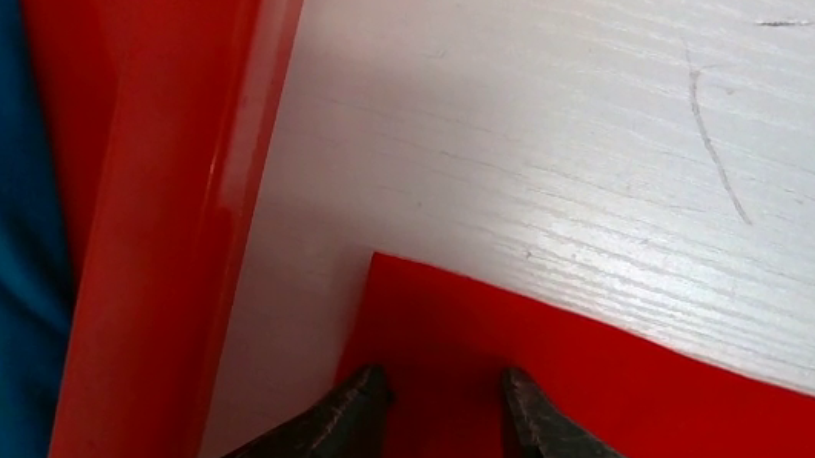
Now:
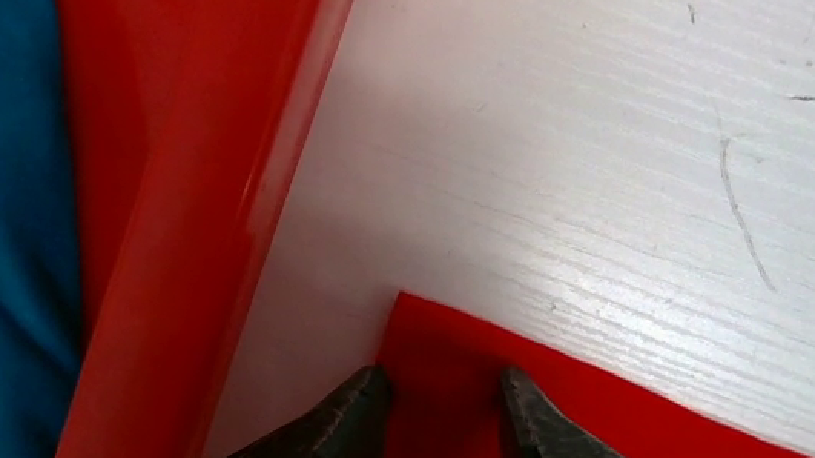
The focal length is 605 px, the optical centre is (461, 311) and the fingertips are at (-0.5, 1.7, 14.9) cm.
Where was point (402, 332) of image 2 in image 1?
[381, 292]
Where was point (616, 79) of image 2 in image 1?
[579, 15]
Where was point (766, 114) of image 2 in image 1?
[735, 43]
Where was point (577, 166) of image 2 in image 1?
[545, 108]
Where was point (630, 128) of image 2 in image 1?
[596, 65]
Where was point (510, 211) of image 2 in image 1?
[478, 159]
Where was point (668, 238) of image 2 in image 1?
[641, 177]
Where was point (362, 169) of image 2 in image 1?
[329, 126]
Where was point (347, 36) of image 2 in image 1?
out of view
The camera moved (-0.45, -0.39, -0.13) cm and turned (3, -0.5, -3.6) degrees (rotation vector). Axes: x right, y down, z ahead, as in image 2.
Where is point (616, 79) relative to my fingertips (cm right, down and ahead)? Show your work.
Match in image 1: (579, 15)
Lens distortion: small
With the camera's turn undone = (579, 15) rotated by (-3, 0.5, 3.6) degrees = (599, 61)
Disparity in y = 61 − 79 = -18 px
Pixels from centre = 61 − 311 = -250 px
Depth = (focal length × move down − pixels from centre × move ahead) / disparity = (605 × (-0.39) − (-250) × (-0.13)) / (-18) = (-235.95 − 32.5) / (-18) = -268.45 / (-18) = 14.9 cm
Right of the camera = (x − centre x) × depth / focal length = (616 − 461) × 14.9 / 605 = 3.8 cm
Down from the camera = (y − centre y) × depth / focal length = (79 − 311) × 14.9 / 605 = -5.7 cm
From the fingertips = (right, down, depth) − fingertips = (3.8, -5.7, 14.9) − (-0.5, 1.7, 14.9) = (4.3, -7.4, 0.0) cm
Between the fingers? no
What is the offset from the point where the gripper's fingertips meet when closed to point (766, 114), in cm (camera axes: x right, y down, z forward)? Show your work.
Match in image 1: (735, 43)
Lens distortion: small
With the camera's turn undone = (735, 43) rotated by (-3, 0.5, 3.6) degrees = (751, 96)
Disparity in y = 96 − 114 = -18 px
Pixels from centre = 96 − 311 = -215 px
Depth = (focal length × move down − pixels from centre × move ahead) / disparity = (605 × (-0.39) − (-215) × (-0.13)) / (-18) = (-235.95 − 27.95) / (-18) = -263.9 / (-18) = 14.7 cm
Right of the camera = (x − centre x) × depth / focal length = (766 − 461) × 14.7 / 605 = 7.4 cm
Down from the camera = (y − centre y) × depth / focal length = (114 − 311) × 14.7 / 605 = -4.8 cm
From the fingertips = (right, down, depth) − fingertips = (7.4, -4.8, 14.7) − (-0.5, 1.7, 14.9) = (7.9, -6.5, -0.2) cm
Between the fingers? no
